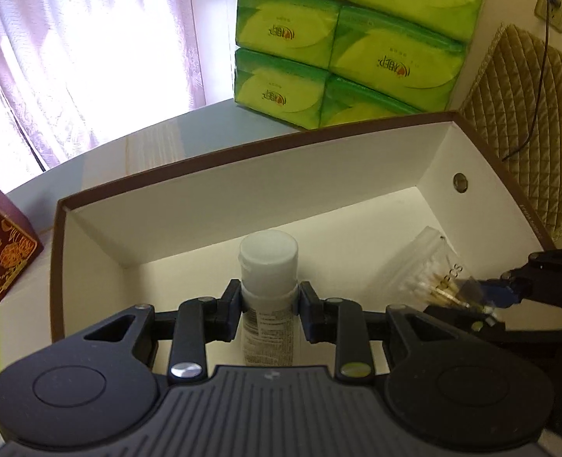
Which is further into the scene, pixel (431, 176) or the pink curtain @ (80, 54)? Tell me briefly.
That's the pink curtain @ (80, 54).
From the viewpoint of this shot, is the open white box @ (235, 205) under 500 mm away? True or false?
True.
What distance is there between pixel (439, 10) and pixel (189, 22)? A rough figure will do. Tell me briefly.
Close to 1048 mm.
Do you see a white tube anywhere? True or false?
True.
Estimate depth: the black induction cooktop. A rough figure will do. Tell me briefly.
I can't find the black induction cooktop in this picture.
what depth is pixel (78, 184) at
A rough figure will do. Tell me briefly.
I'd say 307 mm.
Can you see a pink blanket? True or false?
False.
